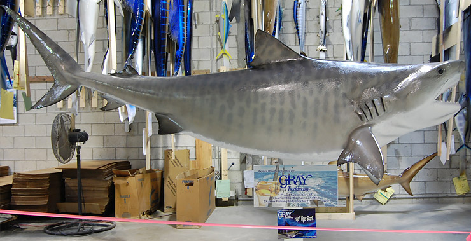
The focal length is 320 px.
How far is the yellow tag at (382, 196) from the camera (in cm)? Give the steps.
Edge pixels: (391, 186), (377, 202)
Physical size ≈ 29.7 cm
Size in pixels = √((391 − 377)² + (202 − 186)²) = 21 px
Distance = focal length × physical size / size in pixels = 320 × 29.7 / 21 = 452.6 cm
